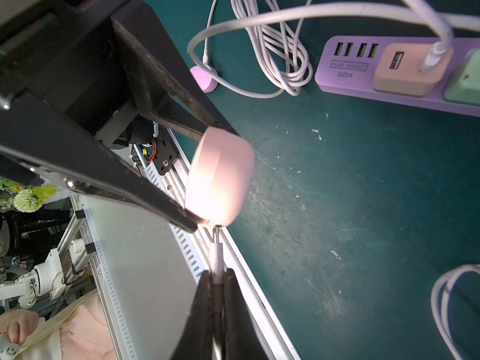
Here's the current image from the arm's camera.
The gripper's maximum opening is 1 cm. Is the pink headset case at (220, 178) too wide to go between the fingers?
yes
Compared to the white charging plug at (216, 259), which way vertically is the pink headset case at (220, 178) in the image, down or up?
up
